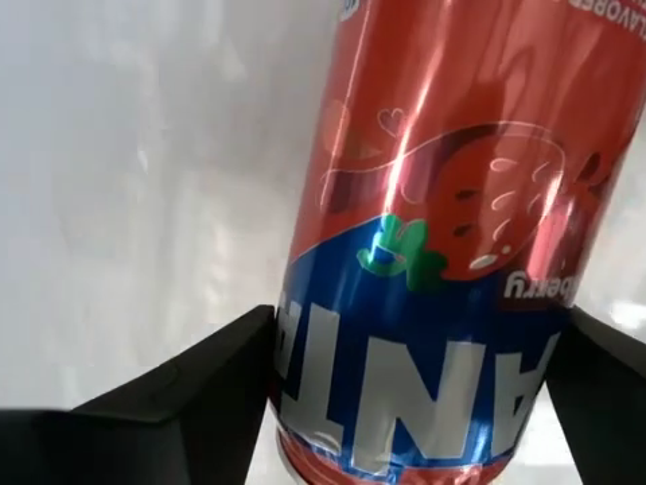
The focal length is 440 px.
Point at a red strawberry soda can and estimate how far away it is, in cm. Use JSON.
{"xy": [485, 94], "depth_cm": 6.3}
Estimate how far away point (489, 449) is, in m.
0.08
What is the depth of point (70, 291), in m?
0.16
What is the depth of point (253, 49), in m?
0.13
